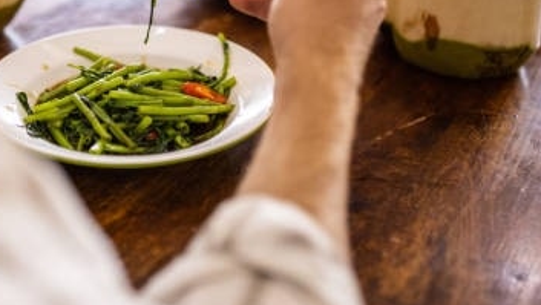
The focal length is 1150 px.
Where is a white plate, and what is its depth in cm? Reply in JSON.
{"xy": [129, 48], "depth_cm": 92.4}
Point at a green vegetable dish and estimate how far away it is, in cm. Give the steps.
Location: (131, 106)
Edges: (25, 114), (233, 104)
Apparent size = √((233 − 25)² + (114 − 104)²) = 208 px
Real size ≈ 15.2 cm
Depth = focal length × real size / apparent size = 1150 × 15.2 / 208 = 84.0 cm
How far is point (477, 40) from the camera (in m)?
0.88
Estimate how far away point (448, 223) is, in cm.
74.2
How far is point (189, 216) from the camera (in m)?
0.75
